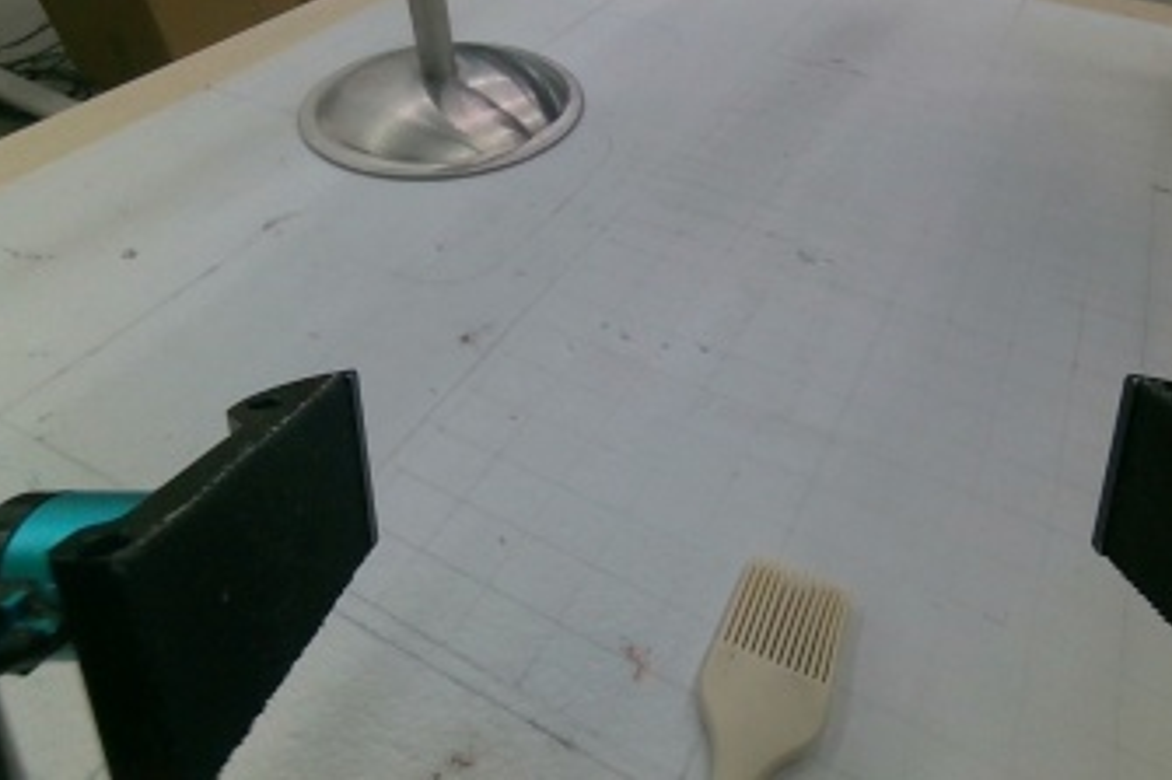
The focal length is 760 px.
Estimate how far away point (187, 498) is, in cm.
6.3
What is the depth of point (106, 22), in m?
1.536
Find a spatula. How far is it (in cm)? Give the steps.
Pixel: (767, 673)
Opposite edges: (703, 662), (830, 690)
Size in pixels = √((830 − 703)² + (690 − 662)²) = 130 px
Physical size ≈ 3.3 cm
Depth = focal length × physical size / size in pixels = 760 × 3.3 / 130 = 19.3 cm
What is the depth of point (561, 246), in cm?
32.6
